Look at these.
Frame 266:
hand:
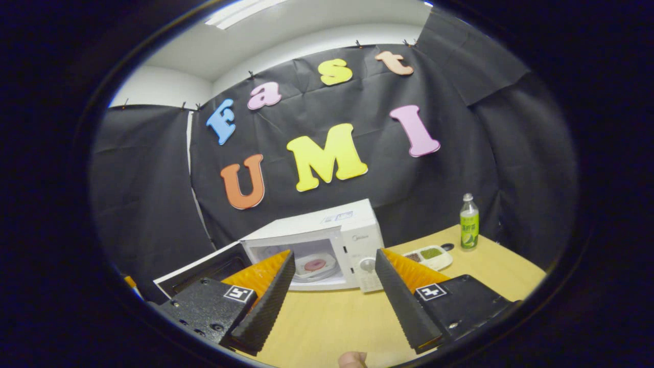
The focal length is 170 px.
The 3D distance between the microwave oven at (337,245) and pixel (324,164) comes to 47.3 centimeters.
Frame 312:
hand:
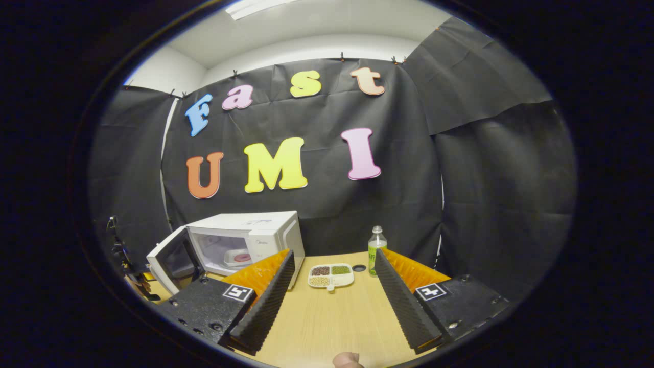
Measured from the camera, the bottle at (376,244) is 45.4 centimeters away.
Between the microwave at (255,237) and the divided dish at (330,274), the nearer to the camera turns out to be the microwave.
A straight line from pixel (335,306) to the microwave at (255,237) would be 31.0 centimeters long.
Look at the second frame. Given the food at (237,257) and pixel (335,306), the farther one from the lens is the food at (237,257).
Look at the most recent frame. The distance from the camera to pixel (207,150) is 76.6 centimeters.
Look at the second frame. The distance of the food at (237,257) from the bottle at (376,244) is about 54.9 centimeters.
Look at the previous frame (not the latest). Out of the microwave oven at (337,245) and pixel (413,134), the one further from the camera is pixel (413,134).
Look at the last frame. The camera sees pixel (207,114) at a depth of 73.3 centimeters.
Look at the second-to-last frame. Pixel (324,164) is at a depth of 75.0 centimeters.
